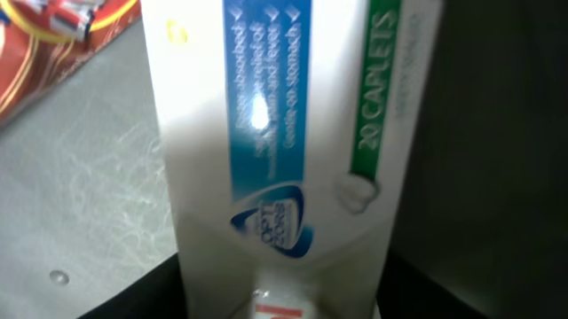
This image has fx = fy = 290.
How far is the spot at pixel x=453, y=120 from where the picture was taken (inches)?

About 2.9 in from the camera.

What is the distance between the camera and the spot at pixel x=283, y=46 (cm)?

About 5.1 cm.

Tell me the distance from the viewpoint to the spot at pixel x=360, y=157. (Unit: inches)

2.3 in.

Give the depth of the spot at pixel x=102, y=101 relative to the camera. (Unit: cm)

That's 7.4 cm.

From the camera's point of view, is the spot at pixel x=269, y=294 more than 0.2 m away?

No

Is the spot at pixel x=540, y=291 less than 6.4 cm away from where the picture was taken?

No

